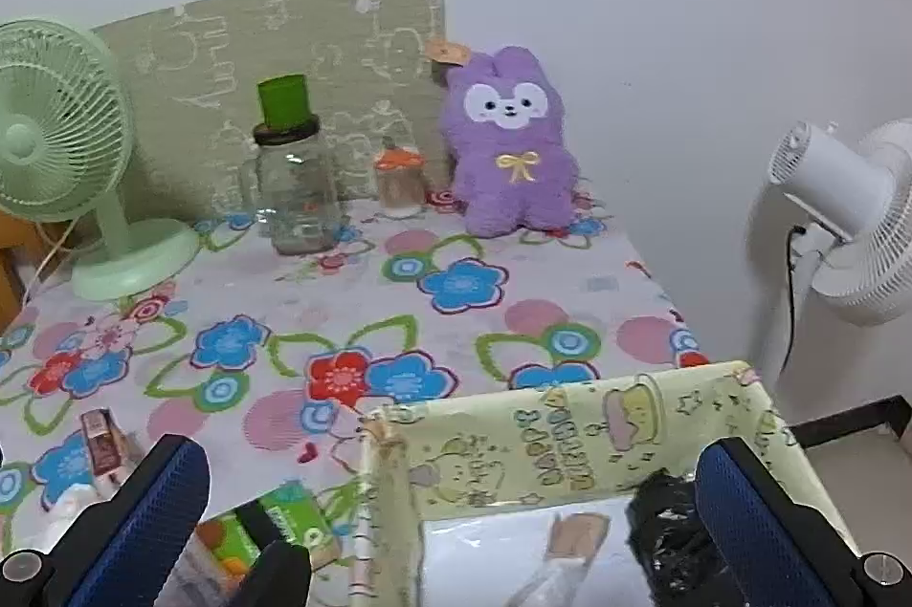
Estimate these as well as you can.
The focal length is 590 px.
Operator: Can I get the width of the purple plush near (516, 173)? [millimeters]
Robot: 120 mm
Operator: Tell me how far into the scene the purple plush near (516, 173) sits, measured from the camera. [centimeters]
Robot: 59.7 cm
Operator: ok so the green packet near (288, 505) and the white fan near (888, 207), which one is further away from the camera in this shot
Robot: the white fan
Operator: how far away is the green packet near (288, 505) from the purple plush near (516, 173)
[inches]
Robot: 15.9 in
